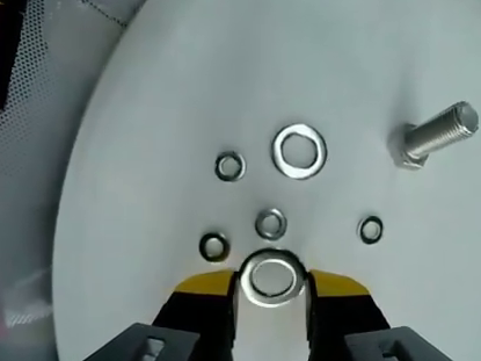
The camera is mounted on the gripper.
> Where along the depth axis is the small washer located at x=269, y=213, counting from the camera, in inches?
5.7
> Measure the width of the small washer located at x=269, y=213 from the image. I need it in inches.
0.7
